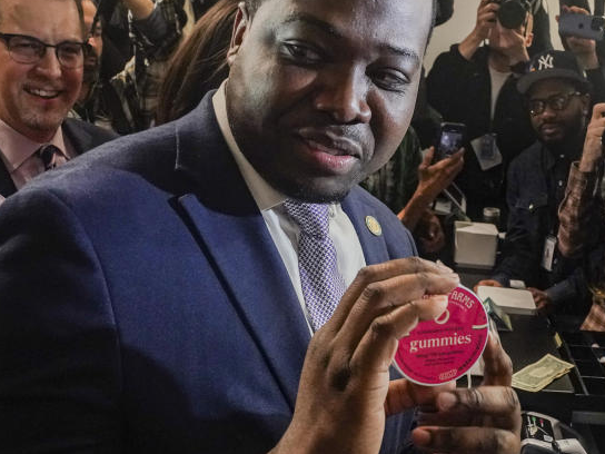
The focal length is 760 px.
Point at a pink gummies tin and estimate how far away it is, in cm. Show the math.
Pixel: (445, 342)
Edge pixels: (408, 380), (483, 304)
Apparent size = sqrt((483 - 408)^2 + (380 - 304)^2) = 107 px
Real size: about 8.7 cm
Distance = focal length * real size / apparent size = 760 * 8.7 / 107 = 61.8 cm
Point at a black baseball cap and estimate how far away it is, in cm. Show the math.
Pixel: (553, 70)
Edge pixels: (517, 79), (581, 69)
Apparent size = sqrt((581 - 517)^2 + (79 - 69)^2) = 65 px
Real size: about 15.7 cm
Distance = focal length * real size / apparent size = 760 * 15.7 / 65 = 183.6 cm
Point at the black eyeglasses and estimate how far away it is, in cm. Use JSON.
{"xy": [39, 49], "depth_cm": 116.5}
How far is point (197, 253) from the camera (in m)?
0.603
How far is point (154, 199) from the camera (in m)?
0.602
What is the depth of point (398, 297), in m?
0.507
